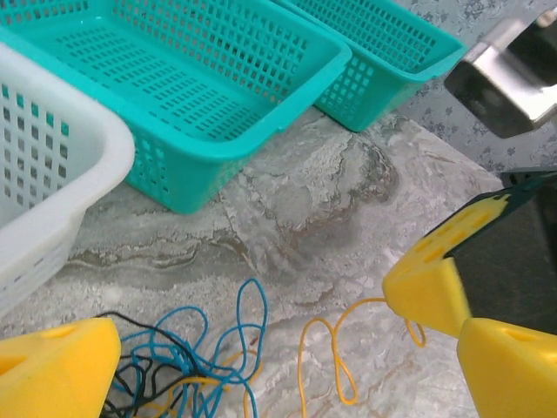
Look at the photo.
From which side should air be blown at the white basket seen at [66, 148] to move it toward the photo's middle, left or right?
left
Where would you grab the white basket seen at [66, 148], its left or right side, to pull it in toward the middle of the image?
right
